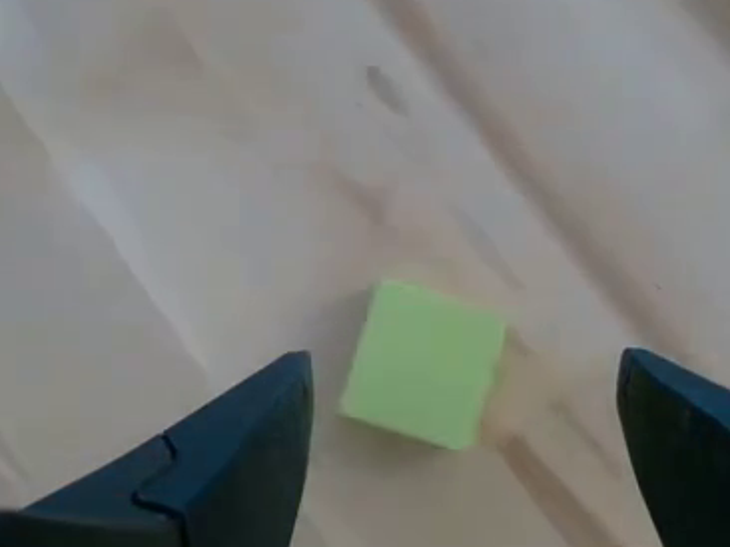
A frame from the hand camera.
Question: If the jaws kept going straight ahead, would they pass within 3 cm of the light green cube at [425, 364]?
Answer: Yes

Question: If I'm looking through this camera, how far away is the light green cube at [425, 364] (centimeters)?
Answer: 13.9 cm

